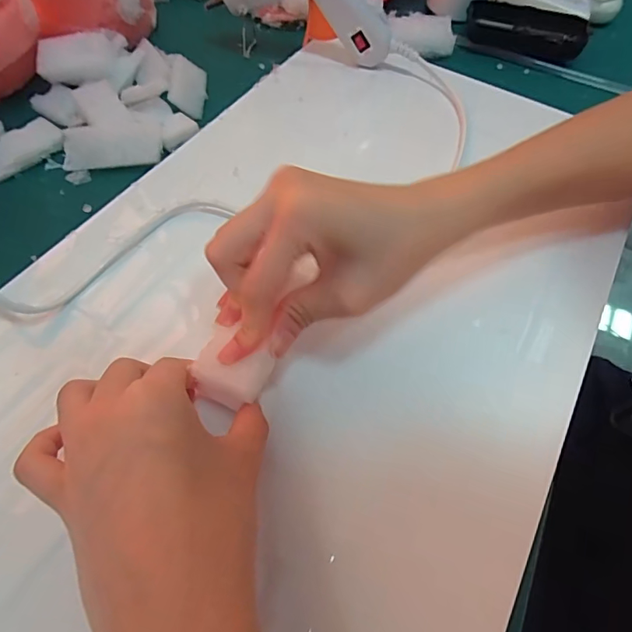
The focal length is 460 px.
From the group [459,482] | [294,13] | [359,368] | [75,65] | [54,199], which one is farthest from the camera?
[294,13]

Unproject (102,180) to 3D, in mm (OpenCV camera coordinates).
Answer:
(-147, -93, 314)

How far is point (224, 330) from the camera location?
0.213 m

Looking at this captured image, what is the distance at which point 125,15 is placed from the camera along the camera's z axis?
378mm

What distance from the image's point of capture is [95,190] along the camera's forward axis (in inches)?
12.21

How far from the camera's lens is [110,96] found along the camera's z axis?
33.7cm

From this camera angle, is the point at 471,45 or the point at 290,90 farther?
the point at 471,45

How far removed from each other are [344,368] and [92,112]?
0.866 ft

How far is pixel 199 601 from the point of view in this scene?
12.3cm

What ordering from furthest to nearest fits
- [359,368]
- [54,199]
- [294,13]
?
[294,13] > [54,199] > [359,368]

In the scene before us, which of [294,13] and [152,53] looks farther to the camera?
[294,13]

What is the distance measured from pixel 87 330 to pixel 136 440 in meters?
0.128

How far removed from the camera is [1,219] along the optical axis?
0.293 m

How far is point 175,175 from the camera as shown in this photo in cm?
30.8

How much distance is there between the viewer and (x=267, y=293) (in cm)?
18.6

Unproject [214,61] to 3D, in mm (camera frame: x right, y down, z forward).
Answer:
(-91, -229, 409)

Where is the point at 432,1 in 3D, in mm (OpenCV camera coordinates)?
(127, -343, 498)

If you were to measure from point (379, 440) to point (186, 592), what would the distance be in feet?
0.419

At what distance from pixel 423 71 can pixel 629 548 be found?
1.329 ft

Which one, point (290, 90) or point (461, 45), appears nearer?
point (290, 90)

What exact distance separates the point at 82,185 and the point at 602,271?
344 mm

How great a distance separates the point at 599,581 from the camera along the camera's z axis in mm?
327

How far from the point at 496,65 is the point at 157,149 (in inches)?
12.56
